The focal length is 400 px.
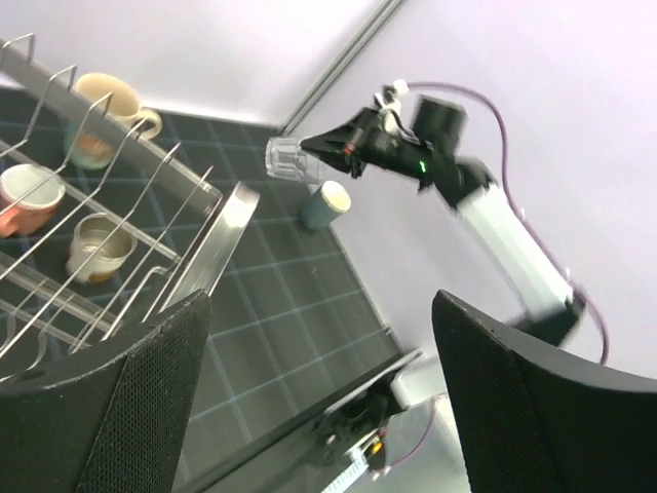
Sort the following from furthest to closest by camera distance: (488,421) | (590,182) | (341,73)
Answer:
(341,73)
(590,182)
(488,421)

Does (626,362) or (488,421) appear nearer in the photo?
(488,421)

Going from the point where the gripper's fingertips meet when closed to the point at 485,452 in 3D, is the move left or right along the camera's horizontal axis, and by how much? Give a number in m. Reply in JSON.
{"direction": "right", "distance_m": 0.043}

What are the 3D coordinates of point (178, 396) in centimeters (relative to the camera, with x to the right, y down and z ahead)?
(-4.4, 4.3, 11.6)

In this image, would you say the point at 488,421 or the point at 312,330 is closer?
the point at 488,421

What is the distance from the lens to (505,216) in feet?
1.762

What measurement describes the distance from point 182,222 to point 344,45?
62.0 cm

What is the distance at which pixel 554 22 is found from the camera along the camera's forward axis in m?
0.759

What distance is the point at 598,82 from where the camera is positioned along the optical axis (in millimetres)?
729

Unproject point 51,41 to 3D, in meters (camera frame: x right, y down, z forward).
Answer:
(-0.462, -0.345, 0.663)

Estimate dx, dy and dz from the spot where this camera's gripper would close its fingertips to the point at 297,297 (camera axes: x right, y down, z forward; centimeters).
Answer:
(-6.5, 8.5, 70.9)

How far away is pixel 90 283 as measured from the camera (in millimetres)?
598

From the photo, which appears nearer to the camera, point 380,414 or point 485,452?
point 485,452

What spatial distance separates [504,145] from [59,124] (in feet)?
2.804

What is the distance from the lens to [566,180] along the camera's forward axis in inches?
30.82

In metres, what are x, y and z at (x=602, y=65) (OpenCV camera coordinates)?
(0.495, -0.333, 0.723)

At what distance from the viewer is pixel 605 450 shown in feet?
0.198

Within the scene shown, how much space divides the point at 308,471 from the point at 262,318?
276 millimetres

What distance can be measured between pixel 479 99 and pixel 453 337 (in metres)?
0.860

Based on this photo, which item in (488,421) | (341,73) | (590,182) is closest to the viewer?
(488,421)

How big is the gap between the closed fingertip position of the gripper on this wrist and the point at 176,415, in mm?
61

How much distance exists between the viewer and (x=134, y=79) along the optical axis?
805 millimetres

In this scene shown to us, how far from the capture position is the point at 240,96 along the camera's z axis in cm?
99.8

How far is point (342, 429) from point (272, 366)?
0.173 meters

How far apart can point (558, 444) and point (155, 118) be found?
757mm

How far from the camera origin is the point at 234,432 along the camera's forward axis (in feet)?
2.044

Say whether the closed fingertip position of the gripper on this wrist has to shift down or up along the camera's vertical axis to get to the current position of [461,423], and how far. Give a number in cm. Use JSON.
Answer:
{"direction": "down", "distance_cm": 3.4}
